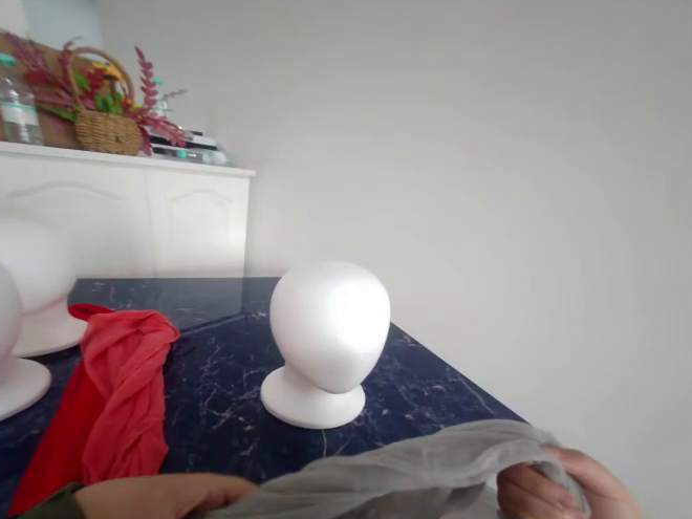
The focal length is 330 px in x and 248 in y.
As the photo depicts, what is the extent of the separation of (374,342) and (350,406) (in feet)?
0.526

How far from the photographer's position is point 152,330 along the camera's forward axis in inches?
22.04

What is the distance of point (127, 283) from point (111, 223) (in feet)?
0.795

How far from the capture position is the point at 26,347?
0.434 metres

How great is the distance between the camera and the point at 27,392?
367 millimetres

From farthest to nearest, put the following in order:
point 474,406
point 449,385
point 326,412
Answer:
point 449,385 > point 474,406 > point 326,412

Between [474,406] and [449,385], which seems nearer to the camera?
[474,406]

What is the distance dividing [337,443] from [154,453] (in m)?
0.221

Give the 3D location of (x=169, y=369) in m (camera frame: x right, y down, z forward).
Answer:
(-0.295, 0.242, 0.497)

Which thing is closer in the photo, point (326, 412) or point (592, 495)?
point (592, 495)

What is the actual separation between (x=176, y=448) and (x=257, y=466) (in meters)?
0.106

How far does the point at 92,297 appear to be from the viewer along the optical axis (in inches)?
28.71

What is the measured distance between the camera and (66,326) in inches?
20.12

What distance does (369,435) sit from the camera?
41.9 cm

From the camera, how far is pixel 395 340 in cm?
73.5

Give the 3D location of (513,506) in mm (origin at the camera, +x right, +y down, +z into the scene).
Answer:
(115, 224, 211)

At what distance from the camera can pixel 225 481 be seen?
21.1 centimetres

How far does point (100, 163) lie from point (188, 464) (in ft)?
2.976

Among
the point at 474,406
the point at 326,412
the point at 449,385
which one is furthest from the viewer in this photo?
the point at 449,385

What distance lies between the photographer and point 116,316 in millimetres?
556

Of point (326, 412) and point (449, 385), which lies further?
point (449, 385)

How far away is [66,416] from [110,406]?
0.180 feet

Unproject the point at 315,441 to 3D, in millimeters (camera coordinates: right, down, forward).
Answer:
(-39, 317, 393)
